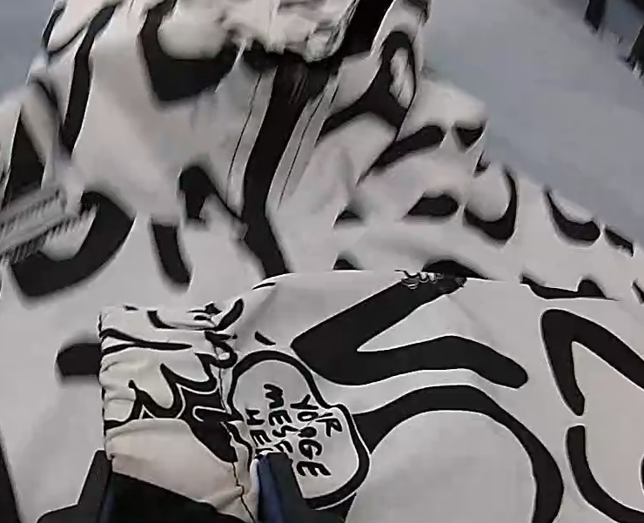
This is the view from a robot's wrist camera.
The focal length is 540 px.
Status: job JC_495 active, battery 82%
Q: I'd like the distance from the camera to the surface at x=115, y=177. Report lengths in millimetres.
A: 196 mm
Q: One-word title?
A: Clothing
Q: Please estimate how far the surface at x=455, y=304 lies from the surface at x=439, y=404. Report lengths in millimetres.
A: 48 mm
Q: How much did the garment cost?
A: The photo can't show its price.
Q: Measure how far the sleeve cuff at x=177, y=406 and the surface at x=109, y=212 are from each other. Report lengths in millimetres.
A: 101 mm
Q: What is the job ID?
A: JC_495
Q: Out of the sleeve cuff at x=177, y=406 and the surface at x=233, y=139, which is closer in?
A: the sleeve cuff at x=177, y=406
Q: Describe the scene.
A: A cream or white garment with bold black markings is spread out on a plain grey surface. A gathered end of it lies near the dark gripper tips at the bottom, beside a printed patch of lettering. A dark strip runs down from the bunched fabric at the top.
